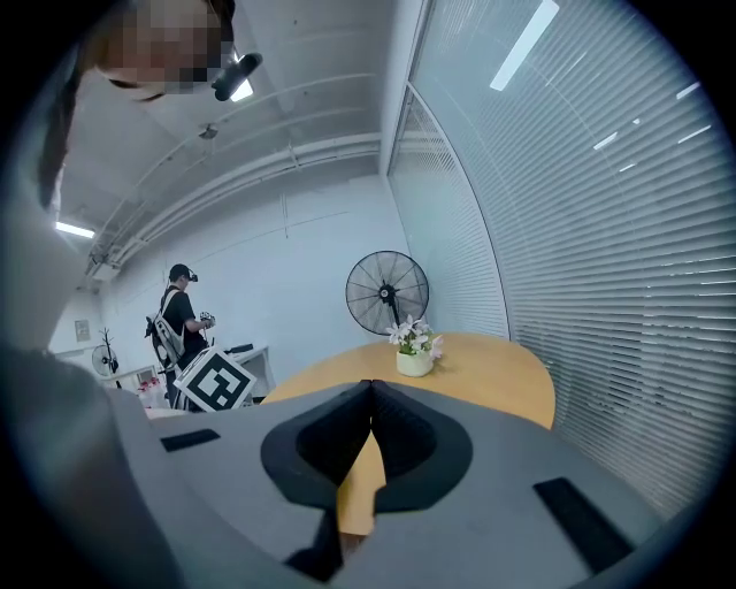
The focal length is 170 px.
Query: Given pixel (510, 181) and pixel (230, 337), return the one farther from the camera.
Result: pixel (230, 337)
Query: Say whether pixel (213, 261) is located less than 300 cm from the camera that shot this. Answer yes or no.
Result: yes
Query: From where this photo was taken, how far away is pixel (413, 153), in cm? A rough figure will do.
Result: 111
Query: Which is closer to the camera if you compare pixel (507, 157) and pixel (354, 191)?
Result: pixel (507, 157)
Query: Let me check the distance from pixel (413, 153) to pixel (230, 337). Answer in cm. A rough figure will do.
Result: 285
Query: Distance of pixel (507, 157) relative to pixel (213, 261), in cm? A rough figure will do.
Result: 309
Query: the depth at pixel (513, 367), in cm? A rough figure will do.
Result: 39
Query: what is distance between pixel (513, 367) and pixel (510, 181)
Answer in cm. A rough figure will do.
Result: 65
